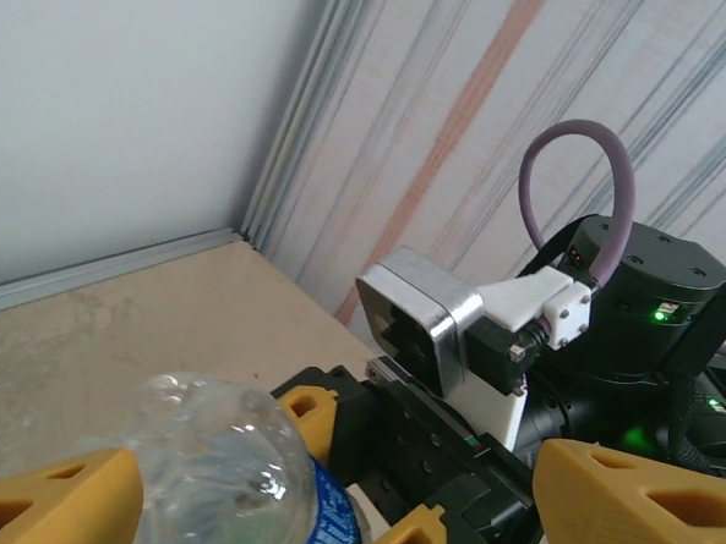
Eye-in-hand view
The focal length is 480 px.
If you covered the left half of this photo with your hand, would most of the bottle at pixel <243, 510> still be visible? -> No
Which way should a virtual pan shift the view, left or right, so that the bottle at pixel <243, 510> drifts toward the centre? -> Left
